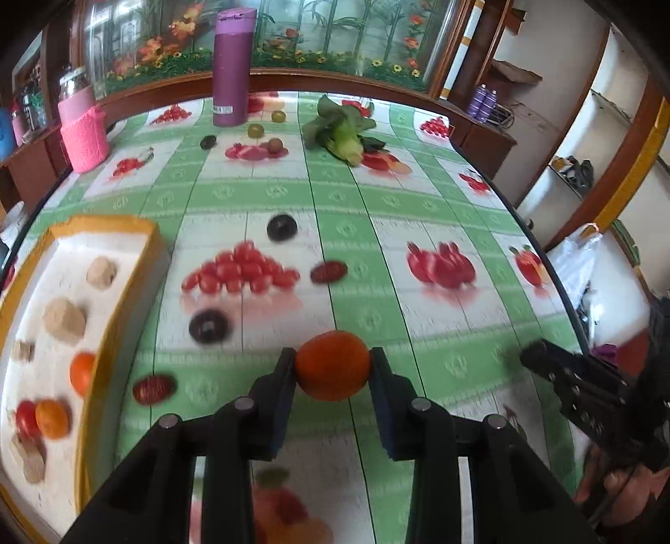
> If the two were slid sideways, each keeping its distance from the camera, until they overlapped in the picture, which of the orange fruit at (x=333, y=363) or the purple bottle at (x=235, y=89) would be partly hidden?
the purple bottle
> Suppose the orange fruit at (x=333, y=363) and the purple bottle at (x=235, y=89) were shifted, keeping their distances from the camera, so it looked straight through both. Which would be in front, the orange fruit at (x=333, y=363) or the purple bottle at (x=235, y=89)?
the orange fruit
